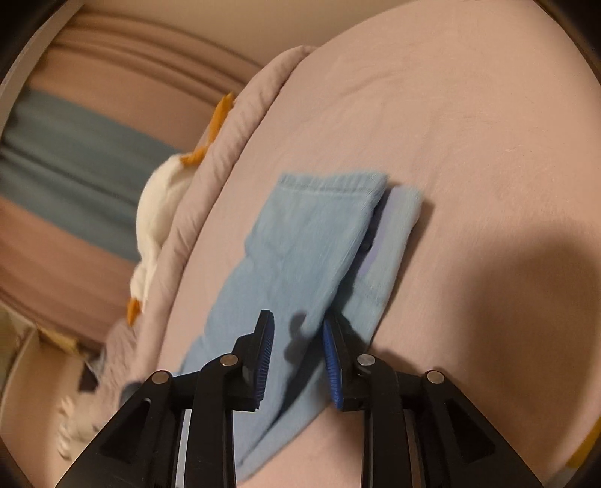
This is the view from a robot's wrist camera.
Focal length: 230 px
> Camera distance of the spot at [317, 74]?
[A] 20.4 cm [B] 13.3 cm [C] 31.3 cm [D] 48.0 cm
C
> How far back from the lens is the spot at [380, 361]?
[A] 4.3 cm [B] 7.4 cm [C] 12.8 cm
B
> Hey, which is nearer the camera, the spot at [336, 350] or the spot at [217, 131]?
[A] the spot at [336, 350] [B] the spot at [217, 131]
A
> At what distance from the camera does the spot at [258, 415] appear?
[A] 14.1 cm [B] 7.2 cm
A
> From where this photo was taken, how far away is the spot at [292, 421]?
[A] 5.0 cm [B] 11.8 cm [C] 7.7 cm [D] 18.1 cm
B
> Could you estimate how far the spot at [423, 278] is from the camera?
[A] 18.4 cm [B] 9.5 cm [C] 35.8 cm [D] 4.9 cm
B
